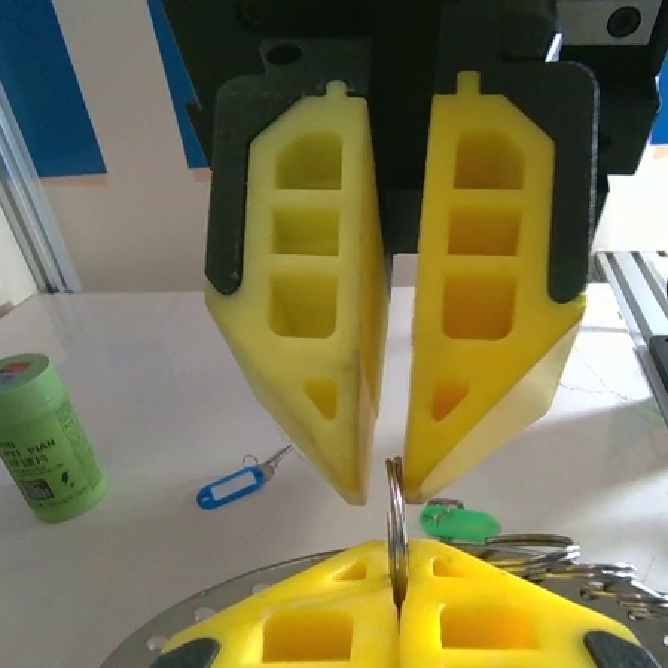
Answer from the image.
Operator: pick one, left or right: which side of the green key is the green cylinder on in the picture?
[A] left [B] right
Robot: A
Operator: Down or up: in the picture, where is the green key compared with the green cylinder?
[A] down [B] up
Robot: A
